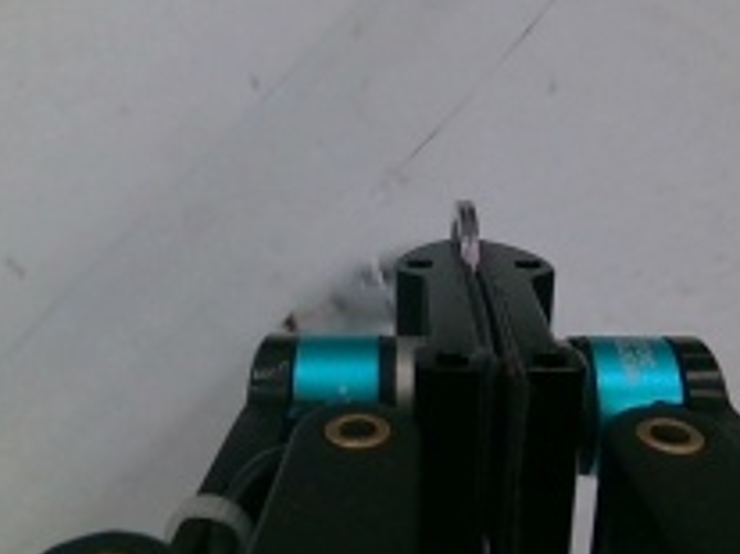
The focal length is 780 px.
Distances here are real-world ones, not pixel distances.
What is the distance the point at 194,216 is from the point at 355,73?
5.1 centimetres

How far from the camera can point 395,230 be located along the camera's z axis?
167 mm

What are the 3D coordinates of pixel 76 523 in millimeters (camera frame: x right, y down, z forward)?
(-52, 44, 140)

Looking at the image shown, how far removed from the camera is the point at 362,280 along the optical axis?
6.38 inches

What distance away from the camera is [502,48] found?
18.7 cm

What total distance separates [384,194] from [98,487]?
0.08m

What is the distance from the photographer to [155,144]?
0.550ft

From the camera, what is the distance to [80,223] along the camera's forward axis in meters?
0.16

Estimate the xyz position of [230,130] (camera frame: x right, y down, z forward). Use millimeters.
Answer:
(-31, -32, 171)

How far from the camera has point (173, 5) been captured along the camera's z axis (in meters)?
0.18

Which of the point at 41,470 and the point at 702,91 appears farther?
the point at 702,91

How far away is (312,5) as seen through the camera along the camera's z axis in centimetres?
18.5

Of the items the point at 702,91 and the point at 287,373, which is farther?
the point at 702,91

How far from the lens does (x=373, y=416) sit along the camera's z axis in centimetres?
7.2

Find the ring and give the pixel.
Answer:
(466, 223)

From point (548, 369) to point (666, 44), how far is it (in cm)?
14.6

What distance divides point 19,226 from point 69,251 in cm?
1.2

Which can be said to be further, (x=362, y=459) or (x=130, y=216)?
(x=130, y=216)
